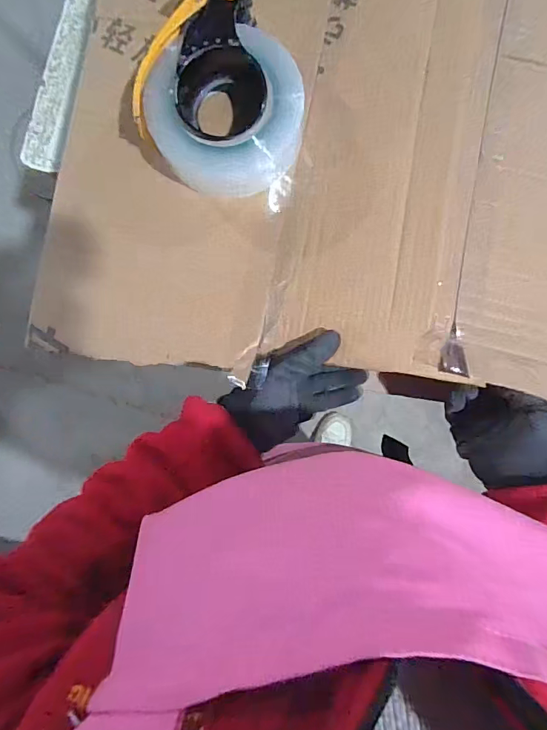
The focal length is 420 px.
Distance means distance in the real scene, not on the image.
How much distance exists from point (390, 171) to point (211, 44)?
0.19m

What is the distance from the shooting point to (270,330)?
38.0 centimetres

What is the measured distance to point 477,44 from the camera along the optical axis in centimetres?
38.8

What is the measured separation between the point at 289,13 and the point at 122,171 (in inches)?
8.97

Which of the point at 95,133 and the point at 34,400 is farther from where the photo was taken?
the point at 34,400

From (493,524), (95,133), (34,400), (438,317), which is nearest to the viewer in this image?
(493,524)

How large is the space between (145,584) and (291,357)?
21.0 cm

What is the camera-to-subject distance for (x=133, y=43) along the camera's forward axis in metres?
0.41

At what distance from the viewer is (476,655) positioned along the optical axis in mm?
132

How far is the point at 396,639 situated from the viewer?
5.35 inches

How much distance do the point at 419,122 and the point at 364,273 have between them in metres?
0.16

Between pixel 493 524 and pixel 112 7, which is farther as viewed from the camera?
pixel 112 7

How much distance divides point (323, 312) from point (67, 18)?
64.0 centimetres

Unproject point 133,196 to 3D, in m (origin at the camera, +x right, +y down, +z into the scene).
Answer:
(-0.134, -0.163, 0.404)

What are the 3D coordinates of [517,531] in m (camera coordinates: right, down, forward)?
(0.123, 0.083, 0.217)

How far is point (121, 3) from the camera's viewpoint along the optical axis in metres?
0.41

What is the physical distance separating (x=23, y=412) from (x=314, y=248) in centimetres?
125.4

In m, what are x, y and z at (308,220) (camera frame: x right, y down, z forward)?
(0.033, -0.137, 0.392)

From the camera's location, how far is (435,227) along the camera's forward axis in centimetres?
38.1

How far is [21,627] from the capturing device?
23.8cm

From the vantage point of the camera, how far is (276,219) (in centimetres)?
39.3

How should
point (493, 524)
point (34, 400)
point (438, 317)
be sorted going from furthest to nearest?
point (34, 400)
point (438, 317)
point (493, 524)

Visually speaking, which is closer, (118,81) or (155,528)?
(155,528)
